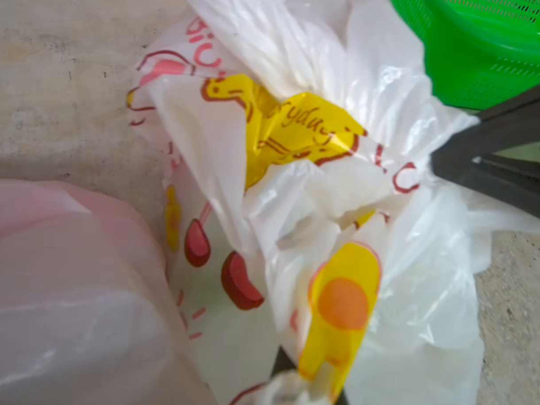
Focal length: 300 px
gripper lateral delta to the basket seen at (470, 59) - 6.2 inches right
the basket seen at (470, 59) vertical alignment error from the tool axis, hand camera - 1.9 inches up
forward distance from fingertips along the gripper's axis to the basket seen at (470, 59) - 8.9 inches
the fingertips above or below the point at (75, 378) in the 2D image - above
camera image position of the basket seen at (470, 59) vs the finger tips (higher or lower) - higher
